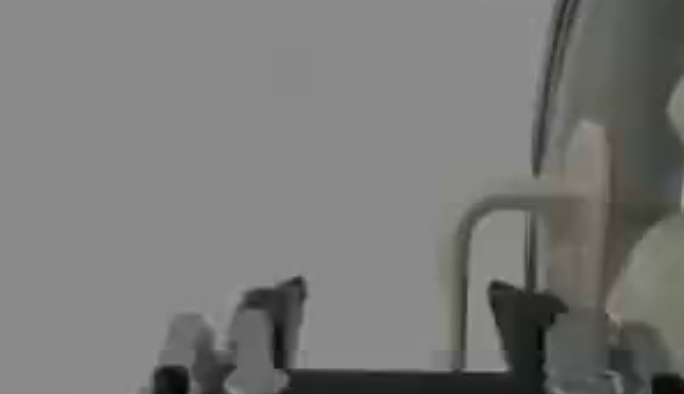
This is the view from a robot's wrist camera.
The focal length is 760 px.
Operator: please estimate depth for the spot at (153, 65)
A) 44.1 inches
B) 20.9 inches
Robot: B
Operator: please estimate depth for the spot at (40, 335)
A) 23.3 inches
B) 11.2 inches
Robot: A
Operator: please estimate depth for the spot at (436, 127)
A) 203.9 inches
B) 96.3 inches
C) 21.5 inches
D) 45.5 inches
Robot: C
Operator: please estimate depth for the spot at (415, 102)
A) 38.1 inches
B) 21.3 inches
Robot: B
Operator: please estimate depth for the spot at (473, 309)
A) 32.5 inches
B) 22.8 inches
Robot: B
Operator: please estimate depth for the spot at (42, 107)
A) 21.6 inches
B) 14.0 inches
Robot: A
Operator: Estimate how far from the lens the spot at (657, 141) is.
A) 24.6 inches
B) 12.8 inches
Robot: B
